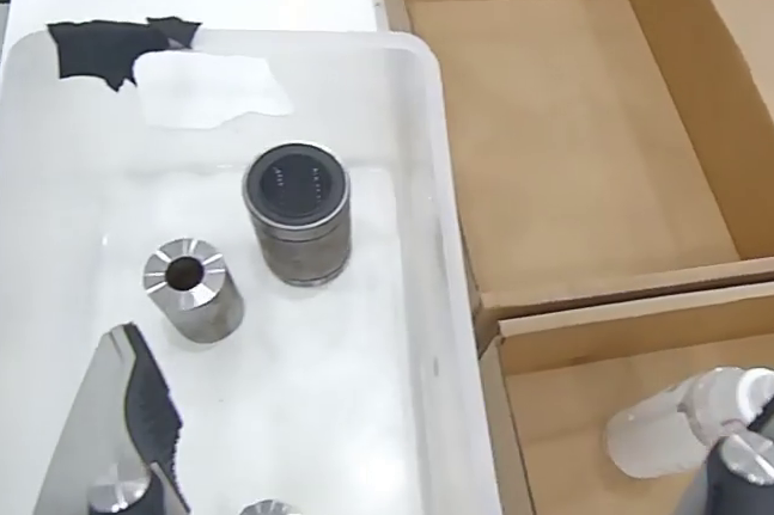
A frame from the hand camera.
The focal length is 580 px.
**Question:** When the wrist drifts right in the image from above the ribbed steel bearing, is it going toward or away from the white bottle at 666,428?
**Answer:** toward

**Question:** Sweeping upward from the bottom border of the picture, would the ribbed steel bearing be reached after the white bottle at 666,428?
**Answer:** yes

**Question:** If the wrist camera were rolled a half turn about its viewing axis before the shot, which side of the ribbed steel bearing would the white bottle at 666,428 appear on, right or left?
**Answer:** left

**Question:** If the photo is trimmed a little at a time from the top, which of the white bottle at 666,428 or the ribbed steel bearing gets cut off first?
**Answer:** the ribbed steel bearing

